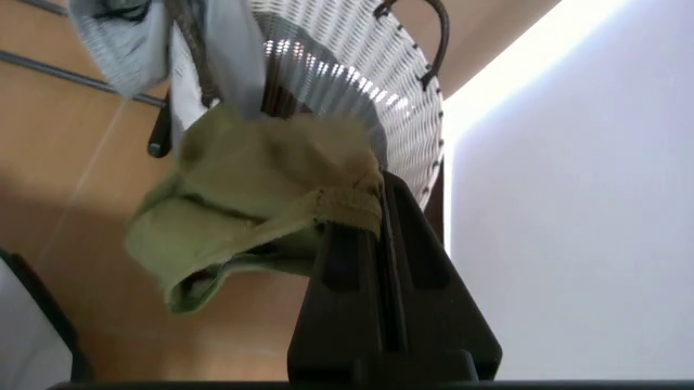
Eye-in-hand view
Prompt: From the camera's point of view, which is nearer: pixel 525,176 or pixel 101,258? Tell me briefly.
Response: Pixel 101,258, I think.

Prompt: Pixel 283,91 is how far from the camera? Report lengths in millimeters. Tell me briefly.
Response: 701 millimeters, roughly.

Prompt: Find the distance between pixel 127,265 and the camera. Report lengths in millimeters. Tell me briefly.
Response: About 636 millimeters.

